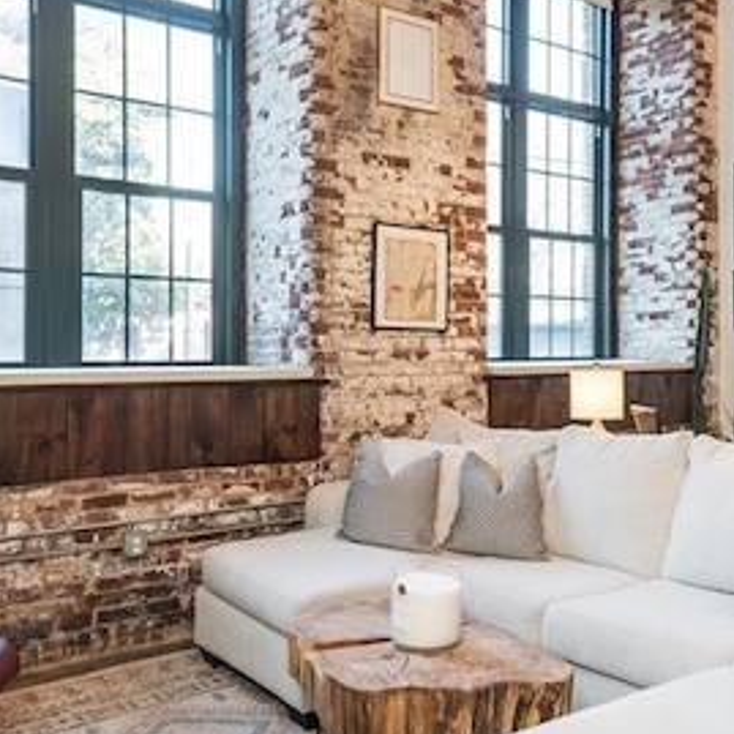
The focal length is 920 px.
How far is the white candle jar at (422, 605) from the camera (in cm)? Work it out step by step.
Edges: (425, 569), (425, 652)
Real size ≈ 21.9 cm
Size in the image = 652 − 569 = 83 px
Distance = focal length × real size ÷ size in the image = 920 × 21.9 ÷ 83 = 242.7 cm
